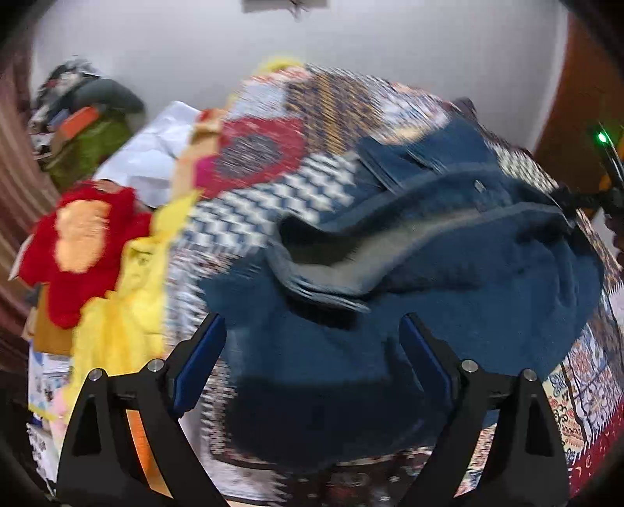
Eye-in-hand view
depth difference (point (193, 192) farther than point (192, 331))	0.129 metres
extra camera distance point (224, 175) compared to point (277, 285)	0.144 metres
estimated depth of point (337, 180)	0.267 metres
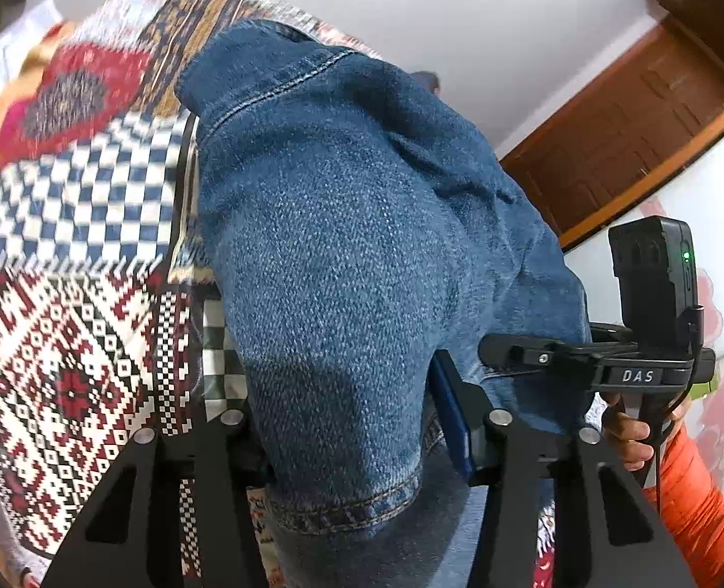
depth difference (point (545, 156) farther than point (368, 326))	1.571 metres
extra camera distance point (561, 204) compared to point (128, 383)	1.433 metres
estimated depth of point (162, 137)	0.183 metres
